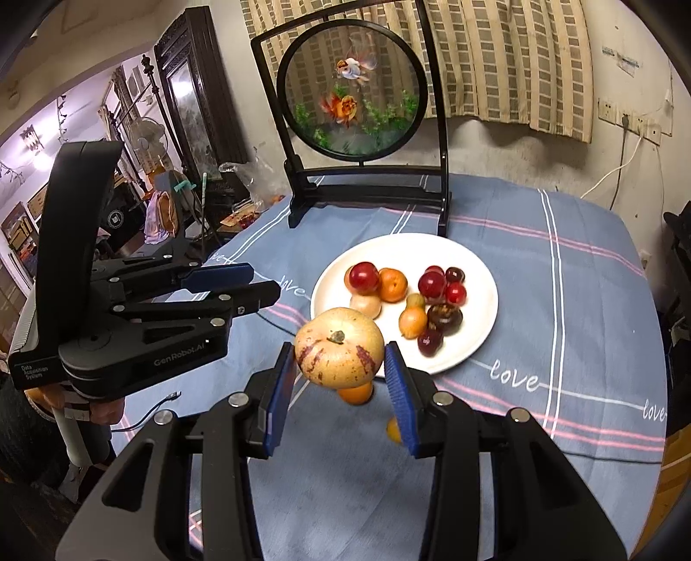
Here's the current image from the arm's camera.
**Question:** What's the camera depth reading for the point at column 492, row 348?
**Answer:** ~28.4 cm

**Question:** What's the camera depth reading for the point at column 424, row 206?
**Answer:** ~54.6 cm

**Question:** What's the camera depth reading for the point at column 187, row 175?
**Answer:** ~168.2 cm

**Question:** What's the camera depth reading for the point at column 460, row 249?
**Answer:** ~38.1 cm

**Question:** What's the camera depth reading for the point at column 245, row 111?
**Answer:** ~131.2 cm

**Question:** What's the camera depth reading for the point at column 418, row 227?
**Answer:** ~49.8 cm

